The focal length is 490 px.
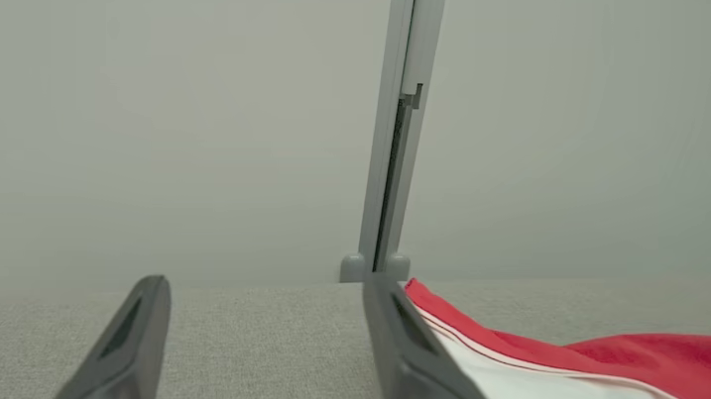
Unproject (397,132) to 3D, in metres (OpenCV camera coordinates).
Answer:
(0.061, -0.100, 0.768)

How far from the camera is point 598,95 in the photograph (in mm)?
808

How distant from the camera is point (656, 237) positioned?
940 mm

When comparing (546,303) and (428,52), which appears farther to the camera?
(428,52)

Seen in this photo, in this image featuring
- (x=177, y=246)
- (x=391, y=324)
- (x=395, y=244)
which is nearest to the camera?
(x=391, y=324)

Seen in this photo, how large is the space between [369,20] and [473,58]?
0.162 meters

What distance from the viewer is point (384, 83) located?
28.41 inches

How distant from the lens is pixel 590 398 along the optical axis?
0.789ft

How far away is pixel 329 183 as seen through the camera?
29.60 inches

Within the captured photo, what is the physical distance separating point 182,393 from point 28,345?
0.441 ft

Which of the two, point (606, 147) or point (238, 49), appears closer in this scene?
point (238, 49)

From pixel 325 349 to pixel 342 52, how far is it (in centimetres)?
46.3

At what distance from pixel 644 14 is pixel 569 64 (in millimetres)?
121

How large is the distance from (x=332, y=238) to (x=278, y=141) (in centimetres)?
18.3

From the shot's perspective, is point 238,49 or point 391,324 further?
point 238,49

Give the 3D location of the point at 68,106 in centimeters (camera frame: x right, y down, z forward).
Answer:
(-38.1, -12.8, 61.3)

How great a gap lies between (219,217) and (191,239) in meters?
0.056

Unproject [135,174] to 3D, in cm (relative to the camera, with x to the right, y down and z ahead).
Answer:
(-31.4, -3.8, 66.6)

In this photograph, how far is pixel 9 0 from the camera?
55.5 centimetres

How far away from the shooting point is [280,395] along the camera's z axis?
0.290m

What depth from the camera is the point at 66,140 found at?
62.5 centimetres

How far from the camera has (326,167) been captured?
0.741 m

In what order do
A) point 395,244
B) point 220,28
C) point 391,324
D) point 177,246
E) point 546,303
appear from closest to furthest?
point 391,324 → point 546,303 → point 220,28 → point 177,246 → point 395,244
